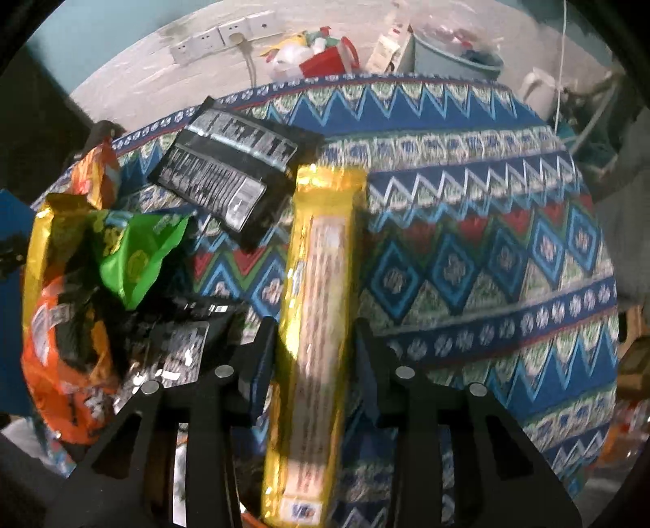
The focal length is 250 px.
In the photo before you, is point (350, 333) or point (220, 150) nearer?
point (350, 333)

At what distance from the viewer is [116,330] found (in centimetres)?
11.8

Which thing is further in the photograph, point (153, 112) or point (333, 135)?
point (153, 112)

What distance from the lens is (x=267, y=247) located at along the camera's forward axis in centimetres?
15.6

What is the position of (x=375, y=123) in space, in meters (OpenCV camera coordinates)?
(0.044, -0.100, 0.157)

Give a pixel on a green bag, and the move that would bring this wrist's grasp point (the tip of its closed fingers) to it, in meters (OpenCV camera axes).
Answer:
(138,252), offset (-0.115, -0.043, 0.004)

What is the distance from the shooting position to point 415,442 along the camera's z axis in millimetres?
47

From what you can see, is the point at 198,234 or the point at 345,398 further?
the point at 198,234

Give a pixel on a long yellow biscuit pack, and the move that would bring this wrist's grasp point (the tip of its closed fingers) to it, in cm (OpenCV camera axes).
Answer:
(321,284), offset (0.2, -2.7, -2.4)

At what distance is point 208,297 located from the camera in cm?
14.4

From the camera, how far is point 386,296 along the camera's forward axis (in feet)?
0.44

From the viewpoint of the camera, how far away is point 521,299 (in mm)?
111

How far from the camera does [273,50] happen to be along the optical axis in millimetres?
452

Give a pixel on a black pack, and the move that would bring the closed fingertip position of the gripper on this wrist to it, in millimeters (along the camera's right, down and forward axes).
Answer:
[232,171], offset (-53, -94, 15)

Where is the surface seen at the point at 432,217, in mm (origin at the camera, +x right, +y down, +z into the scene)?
(73, -28, 141)

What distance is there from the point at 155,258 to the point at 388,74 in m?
0.23

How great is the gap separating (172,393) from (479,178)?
0.20 m

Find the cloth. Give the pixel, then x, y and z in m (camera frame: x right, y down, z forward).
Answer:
(488,244), at (0.106, -0.012, 0.127)

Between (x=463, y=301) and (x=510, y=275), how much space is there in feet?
0.12

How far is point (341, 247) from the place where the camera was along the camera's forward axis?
11.1 cm

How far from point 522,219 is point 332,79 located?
176 millimetres
